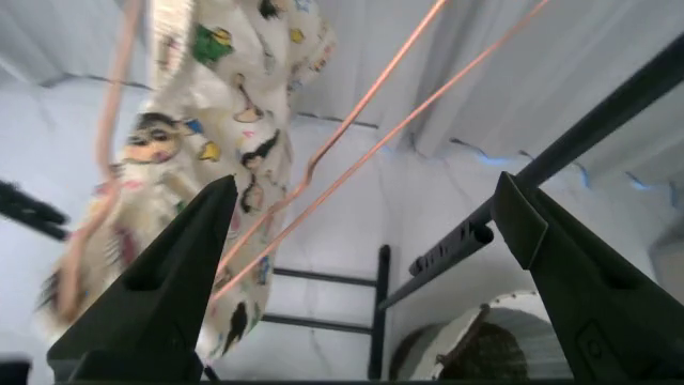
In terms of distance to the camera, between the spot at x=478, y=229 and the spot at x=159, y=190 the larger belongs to the spot at x=478, y=229.
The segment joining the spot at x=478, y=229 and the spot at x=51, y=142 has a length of 1405 mm.
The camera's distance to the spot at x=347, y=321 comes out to 1033 mm.
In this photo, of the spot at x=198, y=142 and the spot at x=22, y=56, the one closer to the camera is the spot at x=198, y=142.
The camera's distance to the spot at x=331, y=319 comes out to 1033 mm.
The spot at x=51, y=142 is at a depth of 1181 mm.
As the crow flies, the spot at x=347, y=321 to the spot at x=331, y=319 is 48 mm.
